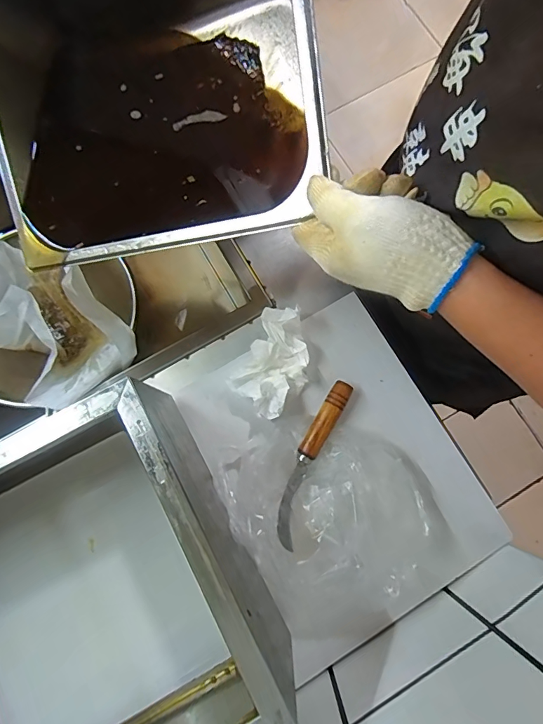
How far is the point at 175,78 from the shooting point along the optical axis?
48.6 cm

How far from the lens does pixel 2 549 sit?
0.491 meters

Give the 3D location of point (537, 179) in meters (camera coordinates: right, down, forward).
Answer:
(0.146, -0.101, 0.233)

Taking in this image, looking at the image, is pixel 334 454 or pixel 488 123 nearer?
pixel 488 123

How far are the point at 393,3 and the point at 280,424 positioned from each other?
2470 millimetres

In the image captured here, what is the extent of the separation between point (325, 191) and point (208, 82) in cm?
28.6

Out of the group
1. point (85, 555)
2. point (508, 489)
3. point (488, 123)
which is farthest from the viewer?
point (508, 489)

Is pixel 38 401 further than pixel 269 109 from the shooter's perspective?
Yes

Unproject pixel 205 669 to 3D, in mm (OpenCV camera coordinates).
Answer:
(-73, 337, 464)

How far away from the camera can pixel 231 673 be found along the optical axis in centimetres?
46.3

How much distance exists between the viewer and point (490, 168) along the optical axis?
0.259 meters

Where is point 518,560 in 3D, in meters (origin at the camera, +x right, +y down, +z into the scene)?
(0.270, 0.217, 0.463)

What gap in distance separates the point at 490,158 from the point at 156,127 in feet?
1.204

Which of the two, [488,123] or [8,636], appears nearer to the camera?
[488,123]

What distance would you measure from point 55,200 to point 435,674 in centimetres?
59.5

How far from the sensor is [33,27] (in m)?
0.441

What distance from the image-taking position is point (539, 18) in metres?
0.226

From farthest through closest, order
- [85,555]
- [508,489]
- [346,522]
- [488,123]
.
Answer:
[508,489] > [85,555] > [346,522] > [488,123]

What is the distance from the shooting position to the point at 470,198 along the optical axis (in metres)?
0.292

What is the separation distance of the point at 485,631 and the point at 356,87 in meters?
2.165

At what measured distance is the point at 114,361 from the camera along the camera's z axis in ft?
1.774

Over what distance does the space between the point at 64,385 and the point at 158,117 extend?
0.341 metres

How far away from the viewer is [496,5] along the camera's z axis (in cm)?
24.7
